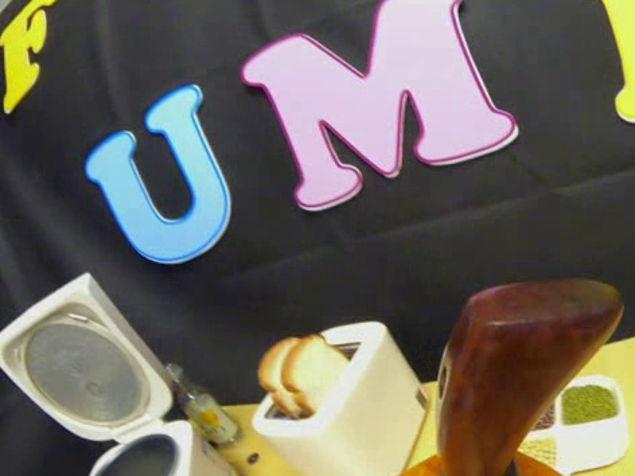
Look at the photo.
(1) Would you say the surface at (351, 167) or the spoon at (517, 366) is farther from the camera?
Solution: surface at (351, 167)
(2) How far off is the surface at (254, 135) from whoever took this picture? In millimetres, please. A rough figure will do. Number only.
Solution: 699
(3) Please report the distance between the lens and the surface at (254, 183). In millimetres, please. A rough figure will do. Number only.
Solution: 730
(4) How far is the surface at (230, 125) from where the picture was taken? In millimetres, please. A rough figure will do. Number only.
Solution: 708
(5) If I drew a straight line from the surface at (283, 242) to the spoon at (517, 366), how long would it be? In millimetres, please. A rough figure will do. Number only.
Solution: 686
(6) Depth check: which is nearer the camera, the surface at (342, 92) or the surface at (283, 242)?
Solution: surface at (342, 92)
